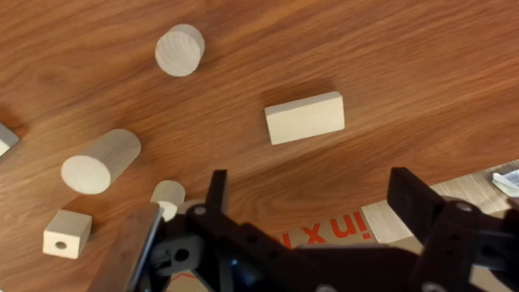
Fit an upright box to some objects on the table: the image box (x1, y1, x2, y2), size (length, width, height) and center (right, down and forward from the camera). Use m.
1. wooden cylinder: [155, 24, 205, 77]; [0.032, 0.027, 0.032]; [-0.052, -0.068, 0.205] m
2. wooden cylinder: [61, 129, 141, 194]; [0.031, 0.030, 0.062]; [-0.117, 0.005, 0.228] m
3. rectangular wooden block: [265, 91, 345, 145]; [0.060, 0.031, 0.017]; [0.036, -0.025, 0.244] m

